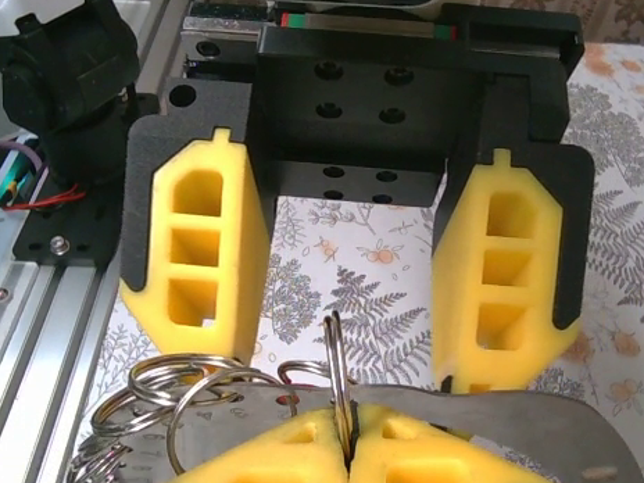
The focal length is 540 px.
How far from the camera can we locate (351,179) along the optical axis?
0.16m

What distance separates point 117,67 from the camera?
37.6 cm

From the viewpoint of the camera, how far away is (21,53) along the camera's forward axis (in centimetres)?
33.0

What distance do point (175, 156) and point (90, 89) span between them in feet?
0.95

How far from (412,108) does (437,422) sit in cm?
7.3

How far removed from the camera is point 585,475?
0.12m

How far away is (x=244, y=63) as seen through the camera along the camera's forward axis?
13.1 cm

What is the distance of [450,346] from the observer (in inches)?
4.70

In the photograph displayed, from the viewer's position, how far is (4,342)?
366 millimetres

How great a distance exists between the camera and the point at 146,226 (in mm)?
117

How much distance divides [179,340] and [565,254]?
0.273 ft

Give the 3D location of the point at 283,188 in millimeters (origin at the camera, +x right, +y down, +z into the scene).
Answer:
(-12, -17, 170)

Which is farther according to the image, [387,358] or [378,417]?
[387,358]

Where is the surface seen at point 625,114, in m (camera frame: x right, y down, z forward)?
(0.310, -0.130, 0.537)

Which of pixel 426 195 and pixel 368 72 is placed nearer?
pixel 368 72

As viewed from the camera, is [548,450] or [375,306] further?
[375,306]

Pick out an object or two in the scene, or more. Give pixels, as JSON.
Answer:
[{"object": "keyring", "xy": [336, 369]}]

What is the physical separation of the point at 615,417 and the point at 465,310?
29.3cm
